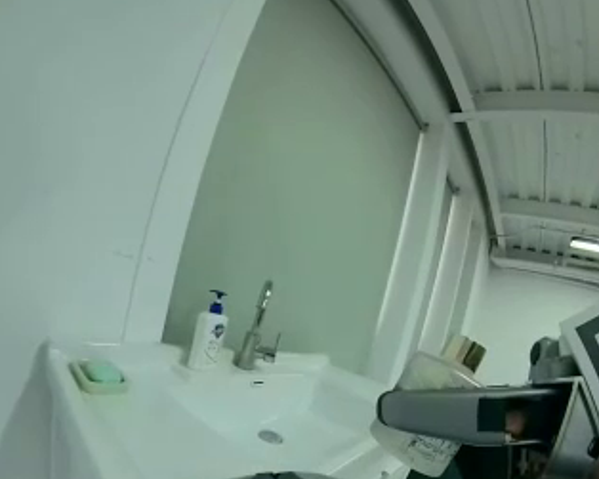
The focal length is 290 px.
> Give a pixel on a bottle, and its distance along the optical axis in cm. It may not be in the frame, in which case answer "NOT_FOUND".
column 430, row 443, 15 cm
> How far back from the lens is the surface at column 65, row 313? Roughly is fine.
Around 46 cm.
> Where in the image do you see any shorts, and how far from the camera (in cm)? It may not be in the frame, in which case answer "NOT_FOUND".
NOT_FOUND
